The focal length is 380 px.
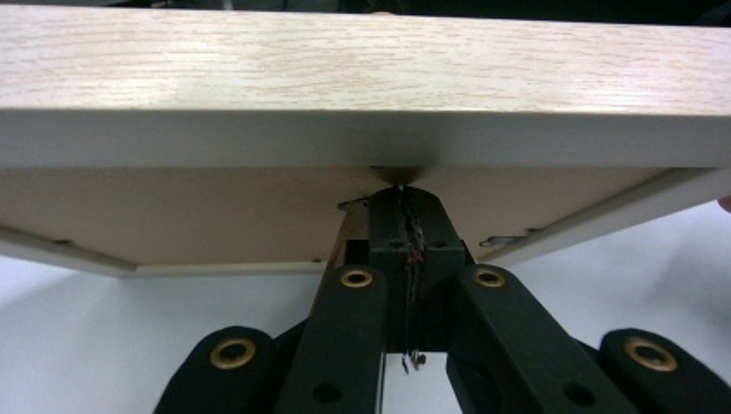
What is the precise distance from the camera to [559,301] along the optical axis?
0.243 metres

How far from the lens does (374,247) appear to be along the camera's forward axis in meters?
0.080

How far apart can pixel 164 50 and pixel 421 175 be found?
6.9 centimetres

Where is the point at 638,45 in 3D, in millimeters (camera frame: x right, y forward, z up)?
(54, 73, 32)

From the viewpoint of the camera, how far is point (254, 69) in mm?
63

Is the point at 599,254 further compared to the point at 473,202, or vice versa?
the point at 599,254

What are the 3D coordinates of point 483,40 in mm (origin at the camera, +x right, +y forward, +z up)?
(22, 70, 31)

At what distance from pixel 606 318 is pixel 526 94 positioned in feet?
0.754

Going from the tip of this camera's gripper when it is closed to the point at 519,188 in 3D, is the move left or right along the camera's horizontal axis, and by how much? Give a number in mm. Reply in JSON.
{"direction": "right", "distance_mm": 44}

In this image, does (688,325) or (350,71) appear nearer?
(350,71)

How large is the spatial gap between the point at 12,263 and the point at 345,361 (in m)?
0.295

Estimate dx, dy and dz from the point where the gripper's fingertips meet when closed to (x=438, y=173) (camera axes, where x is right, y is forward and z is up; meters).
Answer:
(0.011, -0.006, 0.017)

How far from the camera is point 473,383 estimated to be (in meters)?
0.069

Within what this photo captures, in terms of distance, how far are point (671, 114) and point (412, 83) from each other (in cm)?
4.9

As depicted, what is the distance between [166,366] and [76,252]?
3.01 inches

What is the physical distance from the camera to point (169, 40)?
0.063 metres

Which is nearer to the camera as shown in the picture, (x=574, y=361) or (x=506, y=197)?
(x=574, y=361)

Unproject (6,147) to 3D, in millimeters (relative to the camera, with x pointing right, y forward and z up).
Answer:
(-64, 66, 11)

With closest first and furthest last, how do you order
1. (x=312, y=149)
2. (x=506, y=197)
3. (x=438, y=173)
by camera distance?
(x=312, y=149) → (x=438, y=173) → (x=506, y=197)

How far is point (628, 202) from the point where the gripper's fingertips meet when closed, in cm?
8.9

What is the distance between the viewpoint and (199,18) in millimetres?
66

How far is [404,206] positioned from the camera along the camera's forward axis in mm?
99

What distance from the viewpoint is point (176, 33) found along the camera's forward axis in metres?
0.064

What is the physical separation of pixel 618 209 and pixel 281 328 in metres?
0.182

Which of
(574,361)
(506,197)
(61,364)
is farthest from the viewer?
(61,364)

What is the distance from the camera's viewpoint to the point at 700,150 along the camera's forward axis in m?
0.080

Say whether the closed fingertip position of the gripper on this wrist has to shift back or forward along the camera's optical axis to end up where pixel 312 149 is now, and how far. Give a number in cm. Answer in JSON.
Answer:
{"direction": "back", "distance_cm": 4.2}
